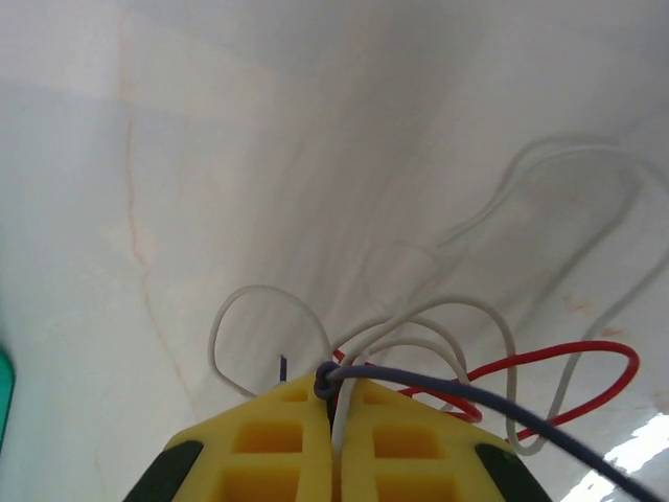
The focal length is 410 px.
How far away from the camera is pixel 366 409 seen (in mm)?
75

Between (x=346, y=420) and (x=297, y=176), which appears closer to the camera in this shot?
(x=346, y=420)

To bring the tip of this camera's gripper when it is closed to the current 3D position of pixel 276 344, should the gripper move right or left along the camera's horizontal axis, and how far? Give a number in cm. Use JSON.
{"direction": "left", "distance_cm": 2.4}

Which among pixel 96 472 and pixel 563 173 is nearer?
pixel 563 173

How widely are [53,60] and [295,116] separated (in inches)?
6.07

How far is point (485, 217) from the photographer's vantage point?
0.403ft

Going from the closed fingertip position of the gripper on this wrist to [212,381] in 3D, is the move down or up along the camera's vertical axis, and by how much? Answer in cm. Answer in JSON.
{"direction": "down", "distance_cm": 2.6}

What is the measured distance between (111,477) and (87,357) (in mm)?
73

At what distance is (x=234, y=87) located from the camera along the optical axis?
0.160m

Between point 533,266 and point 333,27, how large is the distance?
0.100 meters

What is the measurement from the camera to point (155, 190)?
0.188 meters

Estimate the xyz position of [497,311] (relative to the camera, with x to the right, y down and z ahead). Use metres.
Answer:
(0.050, 0.018, 0.125)

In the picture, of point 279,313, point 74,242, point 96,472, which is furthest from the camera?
point 96,472

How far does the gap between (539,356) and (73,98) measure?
0.783ft

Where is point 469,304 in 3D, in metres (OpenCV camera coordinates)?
(0.043, 0.017, 0.128)

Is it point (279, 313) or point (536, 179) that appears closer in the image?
point (536, 179)

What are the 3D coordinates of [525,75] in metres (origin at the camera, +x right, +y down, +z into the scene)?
(0.054, -0.049, 0.113)

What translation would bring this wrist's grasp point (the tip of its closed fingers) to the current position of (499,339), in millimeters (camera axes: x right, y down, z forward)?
(50, -7, 31)

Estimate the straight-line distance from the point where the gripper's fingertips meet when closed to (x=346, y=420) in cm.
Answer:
2.4

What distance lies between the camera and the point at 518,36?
0.112 metres

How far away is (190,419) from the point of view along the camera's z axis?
0.650 ft

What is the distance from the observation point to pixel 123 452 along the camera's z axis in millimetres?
228

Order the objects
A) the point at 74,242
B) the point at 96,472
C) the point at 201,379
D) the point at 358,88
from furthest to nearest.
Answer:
1. the point at 96,472
2. the point at 74,242
3. the point at 201,379
4. the point at 358,88

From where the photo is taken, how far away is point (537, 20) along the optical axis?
11.0cm

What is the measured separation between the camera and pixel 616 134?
0.345ft

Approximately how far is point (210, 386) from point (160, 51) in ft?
0.492
